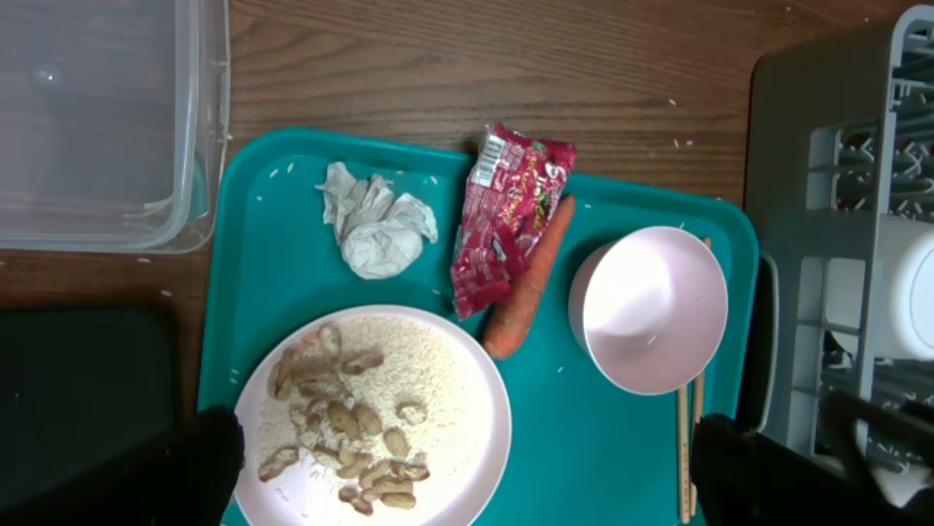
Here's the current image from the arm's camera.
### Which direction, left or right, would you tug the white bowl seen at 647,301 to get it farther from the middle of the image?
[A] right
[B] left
A

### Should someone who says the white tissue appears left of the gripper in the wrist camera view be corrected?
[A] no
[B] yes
A

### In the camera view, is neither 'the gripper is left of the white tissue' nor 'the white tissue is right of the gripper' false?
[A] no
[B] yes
A

